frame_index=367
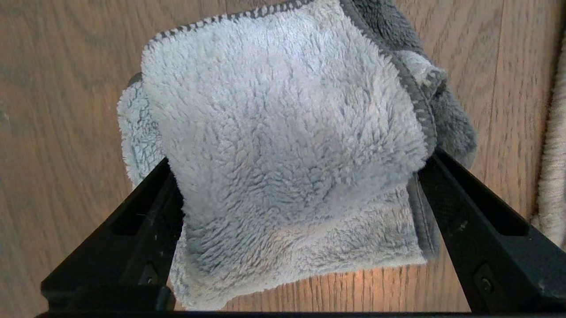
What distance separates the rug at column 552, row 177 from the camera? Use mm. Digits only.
139
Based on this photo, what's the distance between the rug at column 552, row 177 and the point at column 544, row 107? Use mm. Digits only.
35
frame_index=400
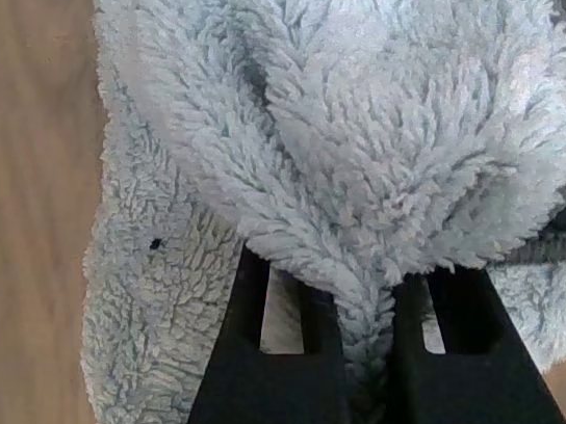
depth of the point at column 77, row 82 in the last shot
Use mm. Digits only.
177
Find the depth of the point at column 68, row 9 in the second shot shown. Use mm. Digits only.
170
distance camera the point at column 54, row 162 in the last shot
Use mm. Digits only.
184
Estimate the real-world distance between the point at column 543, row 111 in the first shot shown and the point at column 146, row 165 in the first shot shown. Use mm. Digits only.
179
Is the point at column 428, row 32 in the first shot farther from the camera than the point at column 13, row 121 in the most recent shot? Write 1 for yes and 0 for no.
0
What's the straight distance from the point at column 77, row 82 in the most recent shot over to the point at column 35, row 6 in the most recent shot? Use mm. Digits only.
21
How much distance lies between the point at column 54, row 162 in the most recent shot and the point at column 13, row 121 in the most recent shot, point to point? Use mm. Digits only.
15
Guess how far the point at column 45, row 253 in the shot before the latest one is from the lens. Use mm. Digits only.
155
